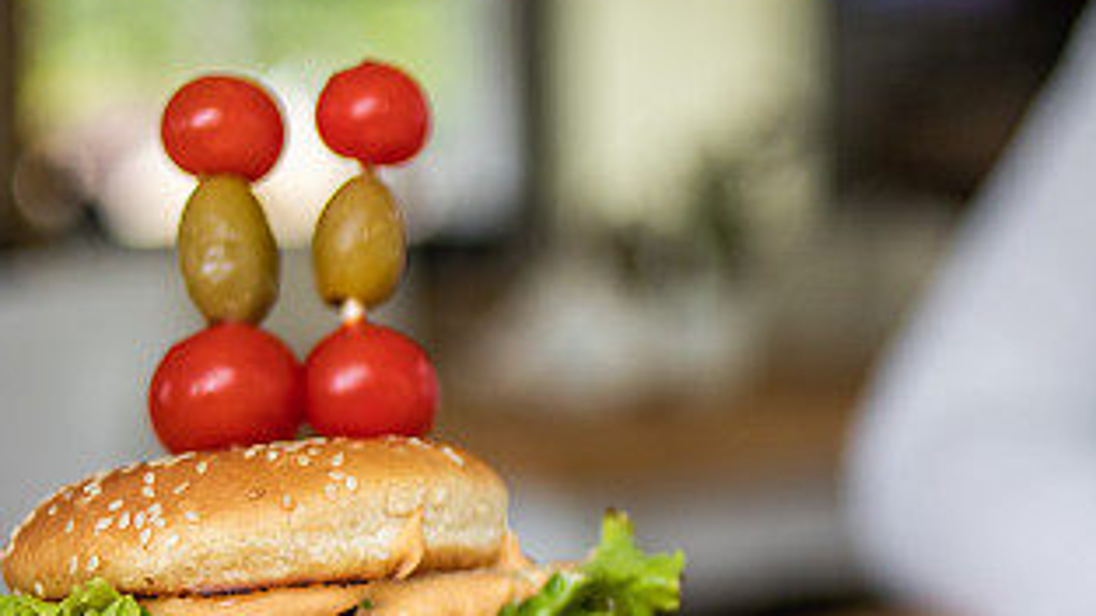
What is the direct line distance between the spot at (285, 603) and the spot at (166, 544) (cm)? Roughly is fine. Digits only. 2
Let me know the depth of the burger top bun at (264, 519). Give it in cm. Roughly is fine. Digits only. 56
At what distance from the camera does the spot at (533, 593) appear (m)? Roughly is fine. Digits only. 0.59
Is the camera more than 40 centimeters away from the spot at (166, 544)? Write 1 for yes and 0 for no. 1
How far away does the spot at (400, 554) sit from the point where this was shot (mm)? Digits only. 567
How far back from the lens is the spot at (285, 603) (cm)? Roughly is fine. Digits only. 57
